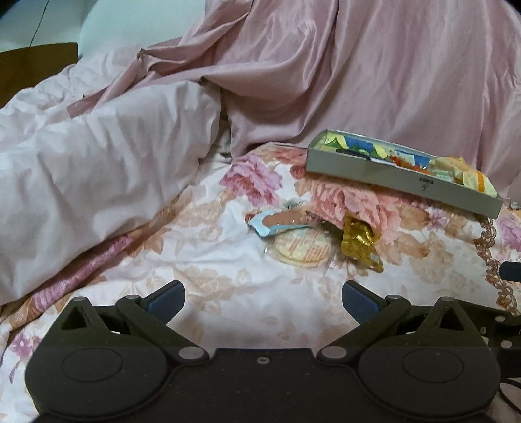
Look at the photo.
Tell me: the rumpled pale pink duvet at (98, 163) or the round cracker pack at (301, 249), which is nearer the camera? The rumpled pale pink duvet is nearer.
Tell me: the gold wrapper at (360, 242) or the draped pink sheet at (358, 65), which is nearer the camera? The gold wrapper is nearer.
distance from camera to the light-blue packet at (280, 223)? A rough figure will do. It's roughly 30 cm from the lens.
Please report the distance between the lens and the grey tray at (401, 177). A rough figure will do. About 30 cm.
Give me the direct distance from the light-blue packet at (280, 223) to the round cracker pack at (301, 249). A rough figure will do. Straight line: 4 cm.
